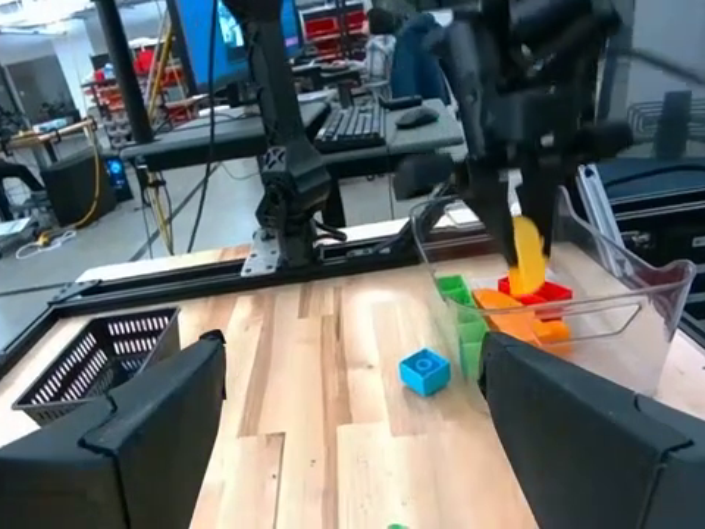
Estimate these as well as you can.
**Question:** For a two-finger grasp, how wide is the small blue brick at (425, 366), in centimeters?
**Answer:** 4.2 cm.

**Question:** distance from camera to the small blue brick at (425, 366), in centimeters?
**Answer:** 42.0 cm.

